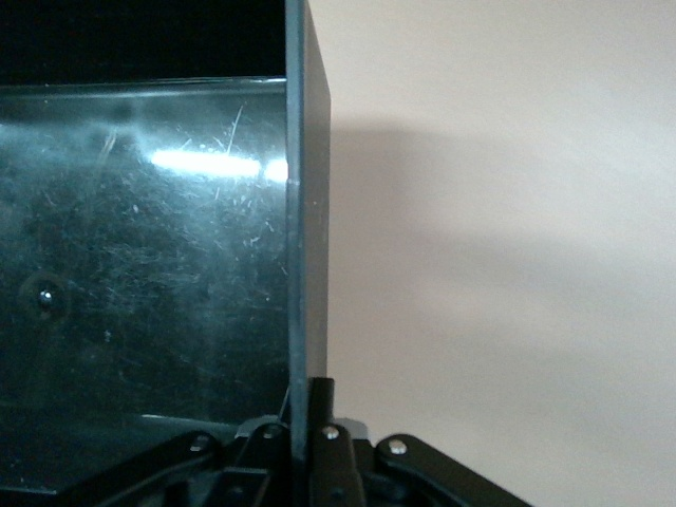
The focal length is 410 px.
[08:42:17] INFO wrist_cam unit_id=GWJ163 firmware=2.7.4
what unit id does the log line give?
GWJ163
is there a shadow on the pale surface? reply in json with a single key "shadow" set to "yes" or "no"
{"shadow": "yes"}
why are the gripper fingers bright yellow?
they're actually black, not yellow.
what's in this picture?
a scratched, dark plastic bin sits against a plain pale surface, with black gripper fingers reaching in from the bottom edge.
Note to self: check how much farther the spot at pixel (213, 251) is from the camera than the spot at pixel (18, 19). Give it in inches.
2.4 in
